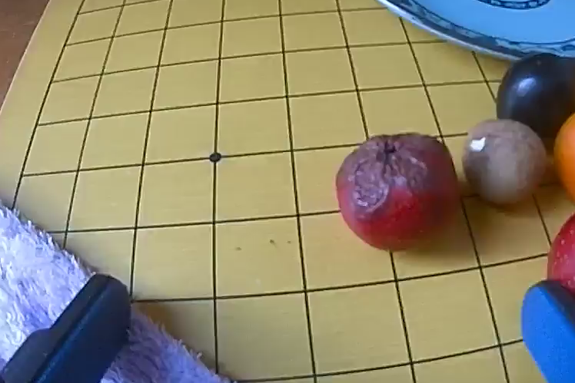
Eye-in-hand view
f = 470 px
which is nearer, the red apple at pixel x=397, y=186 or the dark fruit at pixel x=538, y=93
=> the red apple
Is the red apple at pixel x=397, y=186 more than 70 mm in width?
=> no
